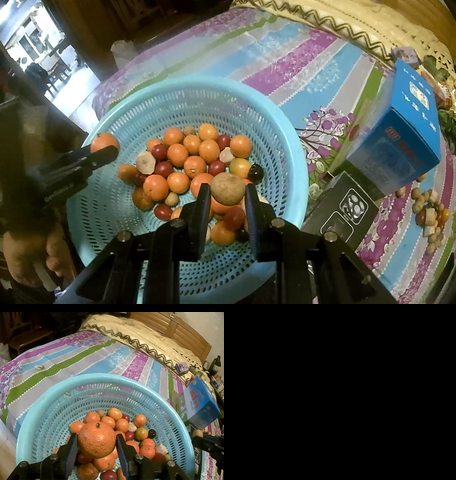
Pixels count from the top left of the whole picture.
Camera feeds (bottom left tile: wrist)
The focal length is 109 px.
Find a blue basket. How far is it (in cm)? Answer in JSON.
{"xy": [31, 418], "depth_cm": 14.5}
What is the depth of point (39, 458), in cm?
14.3
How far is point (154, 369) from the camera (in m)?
0.566
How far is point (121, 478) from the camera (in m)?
0.194
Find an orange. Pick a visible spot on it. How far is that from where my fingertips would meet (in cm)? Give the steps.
Where the fingertips would meet: pixel (98, 437), depth ~ 13.1 cm
Orange: pixel (97, 439), depth ~ 10.1 cm
Ahead = object depth - fingertip depth = 10.1 - 13.1 = -3.0 cm
Right of the fingertips ~ -0.1 cm
Down from the fingertips ~ -0.5 cm
Distance = sqrt(ahead**2 + right**2 + down**2) = sqrt((-3.0)**2 + (-0.1)**2 + (-0.5)**2) = 3.0 cm
